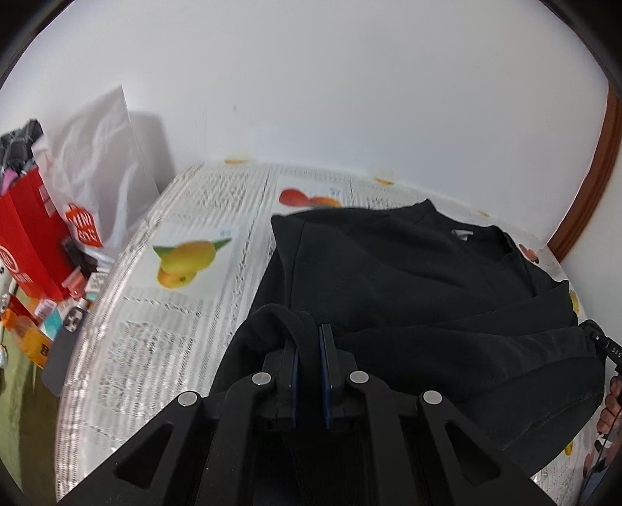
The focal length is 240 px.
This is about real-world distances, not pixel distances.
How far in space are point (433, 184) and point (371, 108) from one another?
17.9 cm

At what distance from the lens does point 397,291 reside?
18.1 centimetres

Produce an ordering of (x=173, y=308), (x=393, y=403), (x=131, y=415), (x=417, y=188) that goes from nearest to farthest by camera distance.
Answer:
(x=393, y=403) < (x=131, y=415) < (x=173, y=308) < (x=417, y=188)

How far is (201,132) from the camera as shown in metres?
0.310

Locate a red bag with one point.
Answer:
(23,241)

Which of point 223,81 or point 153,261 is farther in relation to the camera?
point 223,81

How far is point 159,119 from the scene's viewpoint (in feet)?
0.919

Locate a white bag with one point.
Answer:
[97,171]

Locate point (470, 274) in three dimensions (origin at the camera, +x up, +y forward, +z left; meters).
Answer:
(-0.004, 0.217, -0.175)

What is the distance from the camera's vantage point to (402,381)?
13.1 centimetres

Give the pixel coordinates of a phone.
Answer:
(58, 358)

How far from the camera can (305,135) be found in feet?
1.058

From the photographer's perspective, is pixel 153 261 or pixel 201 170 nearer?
pixel 153 261

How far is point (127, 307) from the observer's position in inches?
6.47

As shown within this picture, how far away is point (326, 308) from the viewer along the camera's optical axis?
16.1cm

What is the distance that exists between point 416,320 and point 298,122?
309 millimetres

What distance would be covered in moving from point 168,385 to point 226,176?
287mm

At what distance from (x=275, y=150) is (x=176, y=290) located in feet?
0.879

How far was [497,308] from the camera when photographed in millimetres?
191

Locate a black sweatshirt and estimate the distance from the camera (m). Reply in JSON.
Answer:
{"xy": [408, 268], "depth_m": 0.207}

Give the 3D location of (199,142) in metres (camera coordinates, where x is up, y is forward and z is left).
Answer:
(0.211, 0.324, 0.182)

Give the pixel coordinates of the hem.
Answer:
[505,350]
